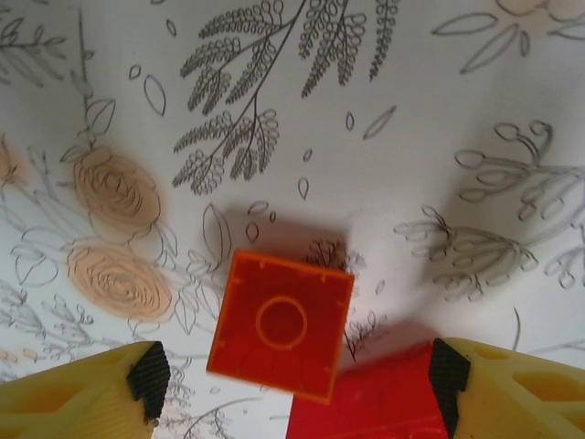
Prompt: What should the robot do to move the orange lego located at [279, 333] to where the red lego located at [382, 400] is? Give the distances along the camera's left/right, up/down and forward/back.
[A] 0.032 m left, 0.028 m up, 0.021 m forward
[B] 0.032 m right, 0.028 m up, 0.021 m forward
[C] 0.032 m right, 0.028 m down, 0.021 m forward
[D] 0.032 m left, 0.028 m down, 0.021 m forward
Response: C

Prompt: Would the gripper, opening to 0.01 m, be too small for the orange lego located at [279, 333]?
[A] No
[B] Yes
Response: B

